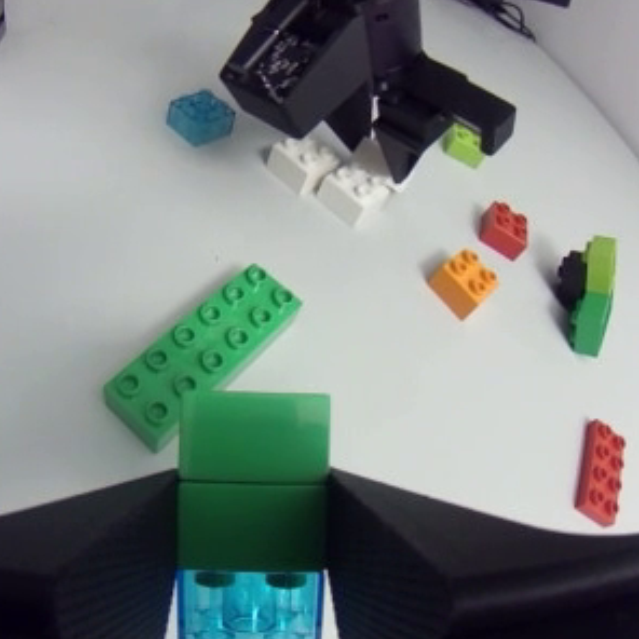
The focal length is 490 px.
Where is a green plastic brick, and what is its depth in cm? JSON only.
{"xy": [199, 355], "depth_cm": 20.3}
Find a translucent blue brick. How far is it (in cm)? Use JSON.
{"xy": [199, 113], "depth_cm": 28.2}
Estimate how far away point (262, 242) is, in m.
0.266
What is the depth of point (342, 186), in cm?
27.7
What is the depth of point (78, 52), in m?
0.326
